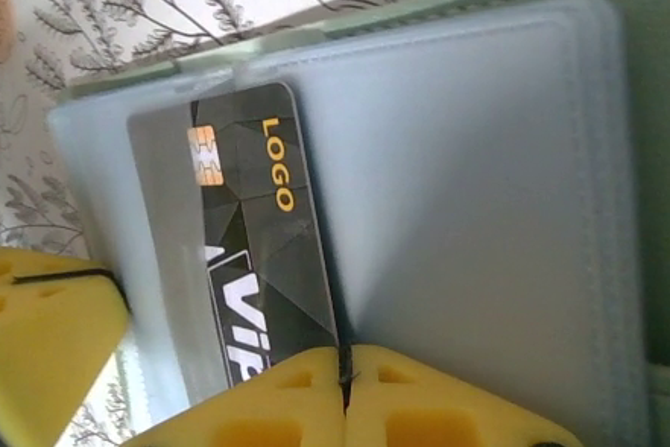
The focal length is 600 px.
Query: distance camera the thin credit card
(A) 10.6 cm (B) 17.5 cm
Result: (A)
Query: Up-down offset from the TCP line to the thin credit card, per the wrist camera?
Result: 1.1 cm up
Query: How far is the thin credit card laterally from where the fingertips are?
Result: 1.4 cm left
